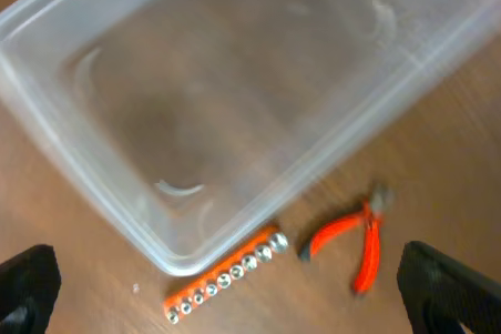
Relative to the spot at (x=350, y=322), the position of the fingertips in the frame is higher.
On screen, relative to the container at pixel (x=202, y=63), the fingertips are lower.
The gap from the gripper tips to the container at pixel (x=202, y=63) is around 0.242 m.
